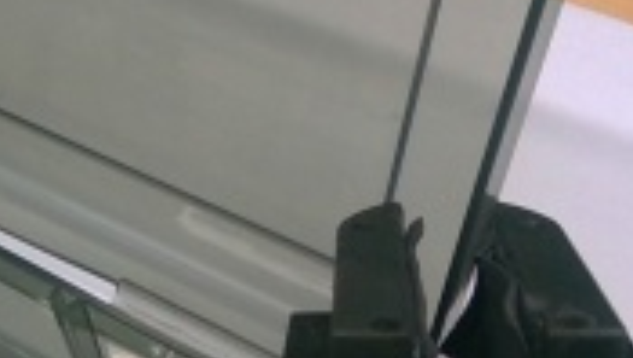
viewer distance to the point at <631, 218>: 18 centimetres.
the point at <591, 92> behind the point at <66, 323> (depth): 9 centimetres.
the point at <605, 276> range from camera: 17 centimetres.
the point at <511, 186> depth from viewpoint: 19 centimetres.
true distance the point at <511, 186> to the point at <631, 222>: 3 centimetres.
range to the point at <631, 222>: 18 centimetres.
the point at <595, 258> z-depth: 18 centimetres.
